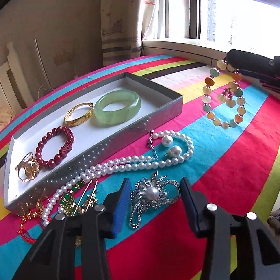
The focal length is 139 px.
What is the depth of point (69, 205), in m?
0.113
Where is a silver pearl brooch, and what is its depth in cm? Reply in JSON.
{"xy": [153, 193], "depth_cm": 11.7}
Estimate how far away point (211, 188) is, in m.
0.130
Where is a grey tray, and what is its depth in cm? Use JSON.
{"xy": [120, 140], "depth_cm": 15.6}
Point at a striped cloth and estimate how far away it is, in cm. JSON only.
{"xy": [235, 168], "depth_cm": 14.3}
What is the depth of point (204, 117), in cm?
20.3
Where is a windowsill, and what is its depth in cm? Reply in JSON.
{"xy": [179, 46], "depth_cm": 45.9}
